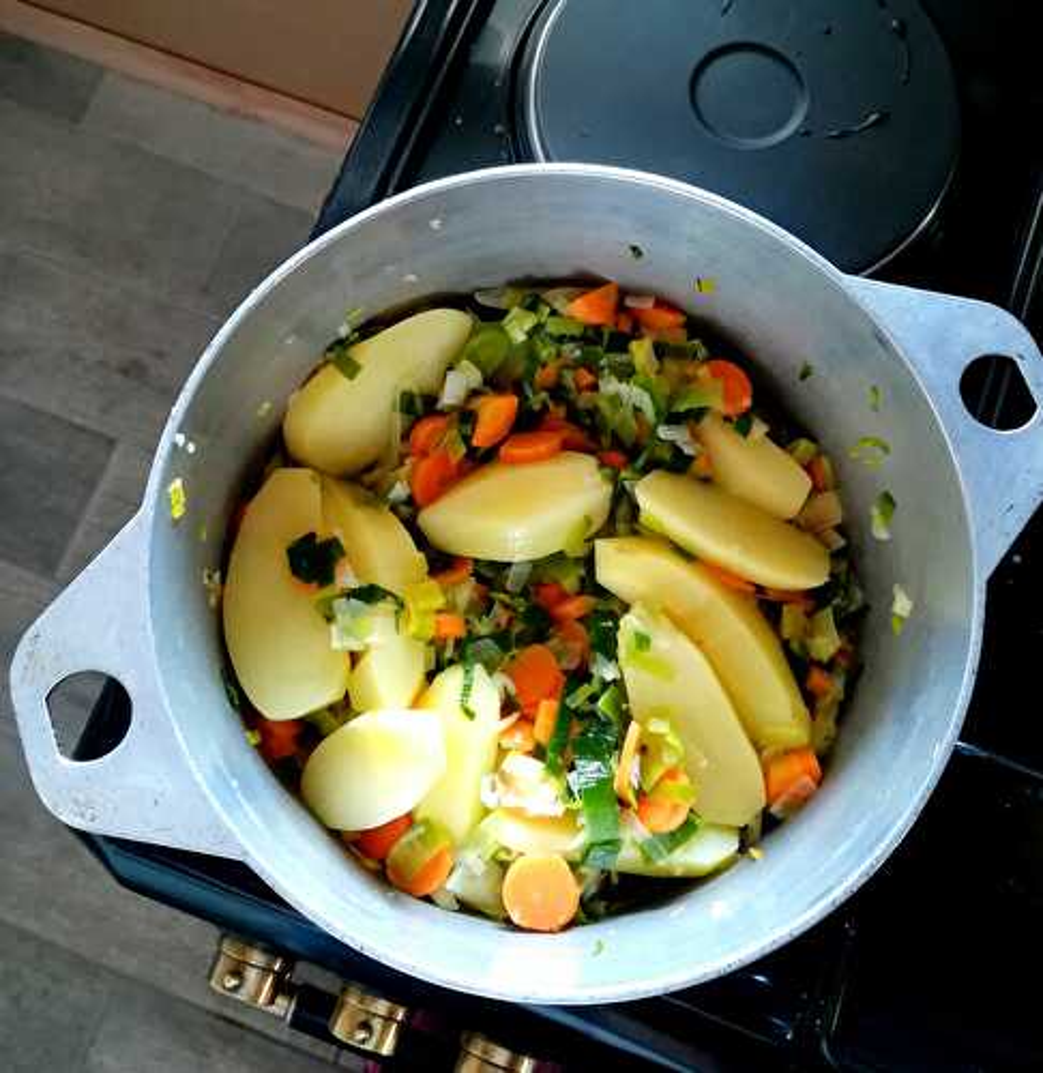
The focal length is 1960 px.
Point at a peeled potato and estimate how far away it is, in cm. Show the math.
Position in the image: (280, 606)
Edge pixels: (273, 471), (286, 717)
Span in the image = √((286 − 273)² + (717 − 471)²) = 246 px
Actual span ≈ 8.8 cm
Depth = focal length × actual span ÷ span in the image = 1960 × 8.8 ÷ 246 = 70.1 cm
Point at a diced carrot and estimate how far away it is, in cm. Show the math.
Position in the image: (541, 893)
Edge pixels: (526, 855), (556, 930)
Span in the image = √((556 − 526)² + (930 − 855)²) = 81 px
Actual span ≈ 2.8 cm
Depth = focal length × actual span ÷ span in the image = 1960 × 2.8 ÷ 81 = 67.8 cm
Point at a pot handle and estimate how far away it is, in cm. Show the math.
Position in the image: (149, 743)
Edge pixels: (80, 576), (144, 838)
Span in the image = √((144 − 80)² + (838 − 576)²) = 270 px
Actual span ≈ 8.9 cm
Depth = focal length × actual span ÷ span in the image = 1960 × 8.9 ÷ 270 = 64.6 cm
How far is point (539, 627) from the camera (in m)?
0.722
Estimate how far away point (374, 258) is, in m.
0.678
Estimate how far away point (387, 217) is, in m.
0.655
